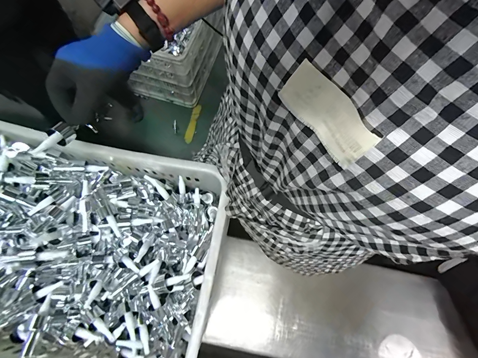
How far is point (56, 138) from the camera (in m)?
0.351
